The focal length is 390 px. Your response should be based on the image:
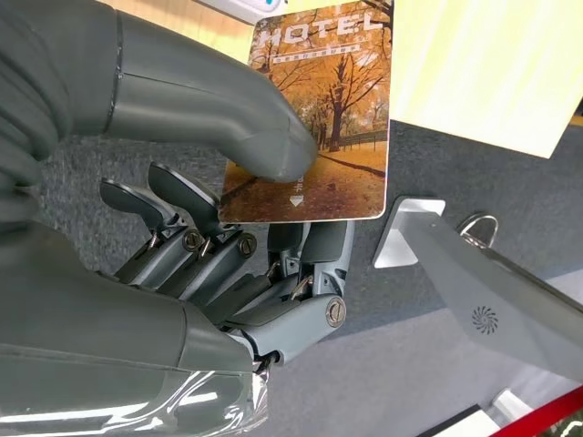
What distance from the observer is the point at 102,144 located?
93.6 centimetres

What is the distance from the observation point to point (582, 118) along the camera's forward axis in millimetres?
1866

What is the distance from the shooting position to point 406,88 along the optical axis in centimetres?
32.1

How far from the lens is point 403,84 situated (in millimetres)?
318
